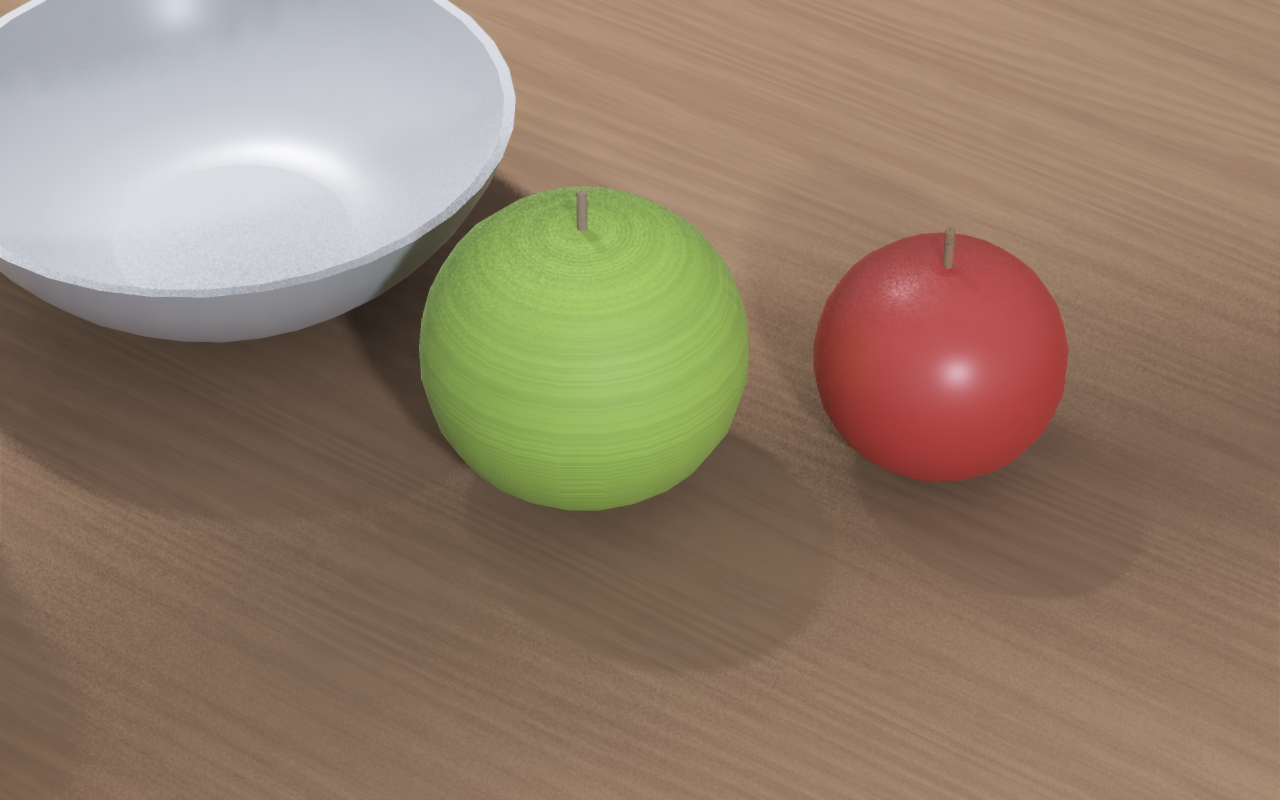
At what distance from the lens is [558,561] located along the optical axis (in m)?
0.716

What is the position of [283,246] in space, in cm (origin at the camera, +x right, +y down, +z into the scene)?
(-9.5, -4.1, 80.2)

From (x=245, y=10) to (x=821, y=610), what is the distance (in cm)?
25.8

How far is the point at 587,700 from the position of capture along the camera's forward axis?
682 millimetres

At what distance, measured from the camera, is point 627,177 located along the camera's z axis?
832mm

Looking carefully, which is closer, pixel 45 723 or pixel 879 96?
pixel 45 723

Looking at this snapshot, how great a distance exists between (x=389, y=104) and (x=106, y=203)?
82 millimetres

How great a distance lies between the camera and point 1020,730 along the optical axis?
26.56 inches

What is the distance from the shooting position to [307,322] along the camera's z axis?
0.750m

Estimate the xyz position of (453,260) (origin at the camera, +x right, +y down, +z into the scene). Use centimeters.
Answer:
(-4.4, -3.3, 70.6)

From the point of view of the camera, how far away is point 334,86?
2.744ft

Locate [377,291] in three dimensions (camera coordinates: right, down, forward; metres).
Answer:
(-0.066, -0.027, 0.753)

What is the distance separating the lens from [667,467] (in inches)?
27.58

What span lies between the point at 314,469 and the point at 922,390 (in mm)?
153

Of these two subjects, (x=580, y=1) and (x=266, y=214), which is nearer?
(x=266, y=214)

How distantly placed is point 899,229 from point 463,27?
13.0 cm

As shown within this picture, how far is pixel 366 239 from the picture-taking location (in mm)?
804

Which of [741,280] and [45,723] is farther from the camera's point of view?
[741,280]

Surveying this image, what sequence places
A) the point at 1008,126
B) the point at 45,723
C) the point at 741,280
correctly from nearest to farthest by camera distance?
the point at 45,723 < the point at 741,280 < the point at 1008,126

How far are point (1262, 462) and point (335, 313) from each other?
0.765 feet

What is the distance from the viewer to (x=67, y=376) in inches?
30.25

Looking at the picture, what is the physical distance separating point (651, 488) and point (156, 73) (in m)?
0.220

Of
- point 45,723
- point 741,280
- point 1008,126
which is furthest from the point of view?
point 1008,126
